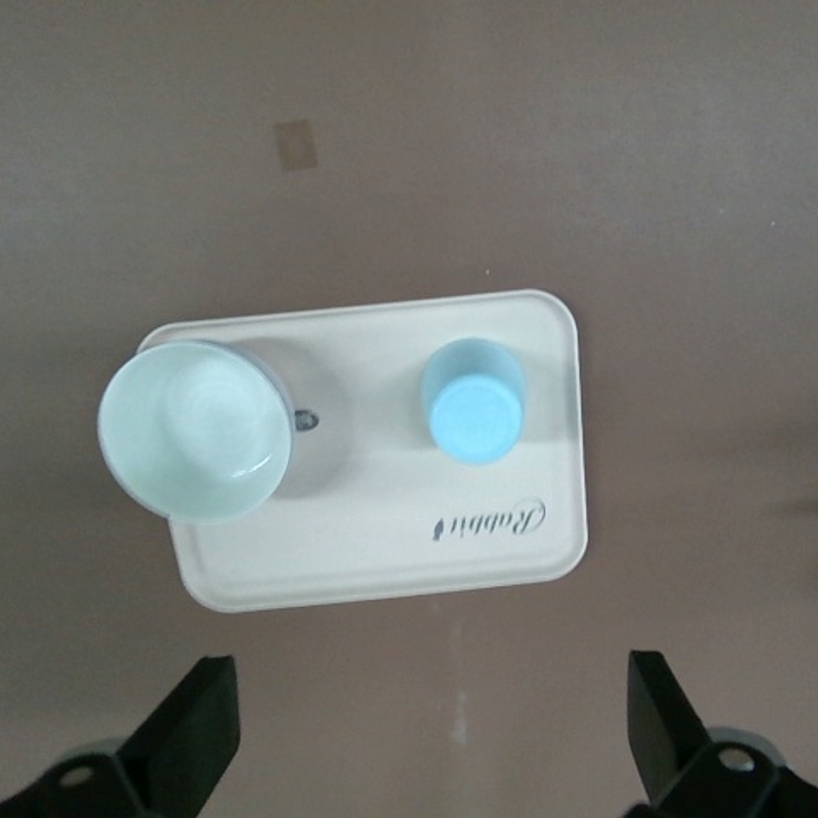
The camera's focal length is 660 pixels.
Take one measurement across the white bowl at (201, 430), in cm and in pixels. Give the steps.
Physical size ≈ 12.1 cm
Edge pixels: (126, 363), (265, 502)
Apparent size = √((265 - 126)² + (502 - 363)²) = 197 px
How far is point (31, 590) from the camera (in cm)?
50.0
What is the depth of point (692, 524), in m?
0.511
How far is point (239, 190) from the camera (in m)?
0.433
